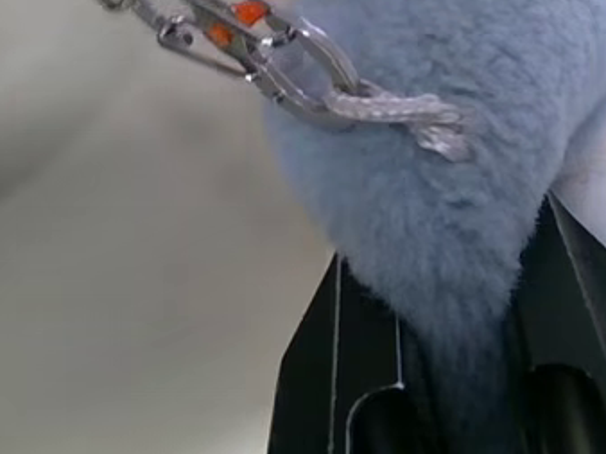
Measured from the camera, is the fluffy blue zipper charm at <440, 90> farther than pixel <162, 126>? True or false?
false
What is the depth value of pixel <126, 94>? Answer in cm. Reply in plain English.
From the viewpoint of this photo, pixel <126, 94> is 10.0 cm away.
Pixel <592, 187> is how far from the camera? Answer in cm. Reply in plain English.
Along the camera's viewing axis, pixel <592, 187> is 8.1 cm out.
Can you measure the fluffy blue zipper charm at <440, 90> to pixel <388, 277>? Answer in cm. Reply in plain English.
The fluffy blue zipper charm at <440, 90> and pixel <388, 277> sit about 1.9 cm from each other.
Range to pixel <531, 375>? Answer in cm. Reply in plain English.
In camera coordinates, pixel <531, 375> has a depth of 6.3 cm.
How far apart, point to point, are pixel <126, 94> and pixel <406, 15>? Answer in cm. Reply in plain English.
Pixel <406, 15> lies at a distance from pixel <126, 94> of about 4.4 cm.
